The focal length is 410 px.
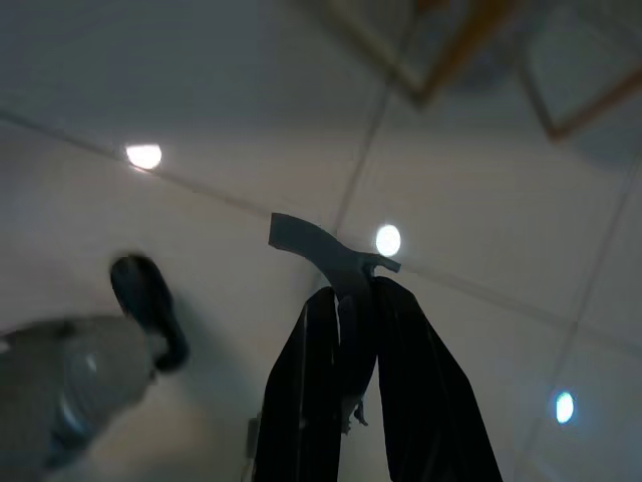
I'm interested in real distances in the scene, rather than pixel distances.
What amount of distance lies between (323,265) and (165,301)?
0.595 meters

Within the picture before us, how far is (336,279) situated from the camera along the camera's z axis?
3.96 inches

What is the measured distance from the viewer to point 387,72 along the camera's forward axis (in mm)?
705

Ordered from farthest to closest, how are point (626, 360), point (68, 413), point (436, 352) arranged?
point (626, 360), point (68, 413), point (436, 352)

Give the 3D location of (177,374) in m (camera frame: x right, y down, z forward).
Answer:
(-0.233, 0.224, 0.660)

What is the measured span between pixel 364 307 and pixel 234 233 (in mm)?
590

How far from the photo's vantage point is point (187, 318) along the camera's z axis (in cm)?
65.9

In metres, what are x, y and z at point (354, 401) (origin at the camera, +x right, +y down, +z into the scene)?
(0.008, 0.038, 0.093)

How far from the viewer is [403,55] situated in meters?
0.710

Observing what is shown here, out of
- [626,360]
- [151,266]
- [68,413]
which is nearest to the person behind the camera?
[68,413]

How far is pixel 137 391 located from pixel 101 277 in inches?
13.28

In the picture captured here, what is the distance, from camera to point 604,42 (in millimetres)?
874

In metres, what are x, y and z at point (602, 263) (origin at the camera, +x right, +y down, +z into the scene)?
(0.599, 0.058, 0.860)

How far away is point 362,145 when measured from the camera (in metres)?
0.702

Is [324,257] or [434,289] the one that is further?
[434,289]

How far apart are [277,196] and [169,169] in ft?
0.578

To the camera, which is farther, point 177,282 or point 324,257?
point 177,282

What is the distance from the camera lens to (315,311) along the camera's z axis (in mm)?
89

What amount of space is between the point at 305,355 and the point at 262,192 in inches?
23.89

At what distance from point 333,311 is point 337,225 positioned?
2.008 ft

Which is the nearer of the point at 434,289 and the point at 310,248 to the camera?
the point at 310,248

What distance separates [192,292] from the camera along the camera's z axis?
65.7cm

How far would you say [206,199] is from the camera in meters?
0.655
